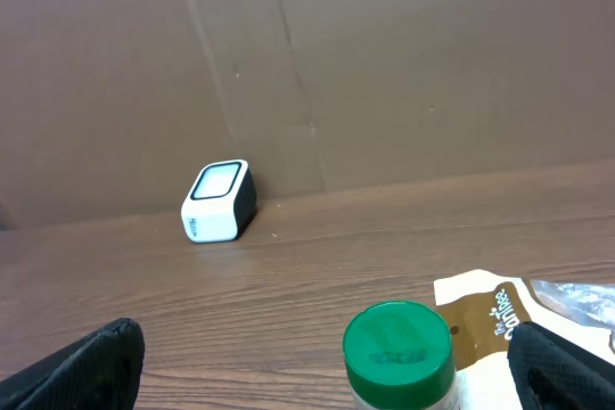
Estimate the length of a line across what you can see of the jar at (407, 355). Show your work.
Physical size ~ 6.2 cm
Opposite edges: (344, 355), (452, 355)
Size in the image = 452 - 344 = 108 px
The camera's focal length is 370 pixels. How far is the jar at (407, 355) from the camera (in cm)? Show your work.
Distance from the camera = focal length * physical size / size in the image = 370 * 6.2 / 108 = 21.2 cm
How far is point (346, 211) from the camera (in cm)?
57.0
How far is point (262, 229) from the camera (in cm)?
57.2
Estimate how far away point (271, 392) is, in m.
0.30
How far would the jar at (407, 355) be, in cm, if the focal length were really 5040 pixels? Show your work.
Distance from the camera = focal length * physical size / size in the image = 5040 * 6.2 / 108 = 289.3 cm
